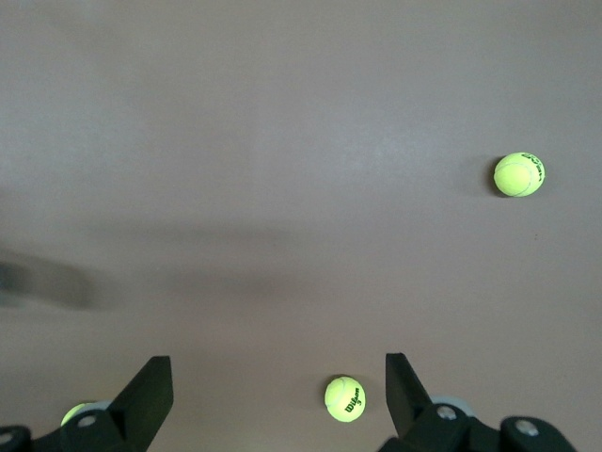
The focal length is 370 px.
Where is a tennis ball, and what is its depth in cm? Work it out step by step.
Position in the image: (519, 174)
Edge pixels: (519, 153), (519, 196)
Span in pixels = 196 - 153 = 43 px
Physical span ≈ 6.4 cm
Depth = focal length * physical span / span in pixels = 370 * 6.4 / 43 = 55.1 cm
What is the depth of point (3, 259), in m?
0.636
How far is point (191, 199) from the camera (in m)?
0.610
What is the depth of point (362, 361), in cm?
63.5
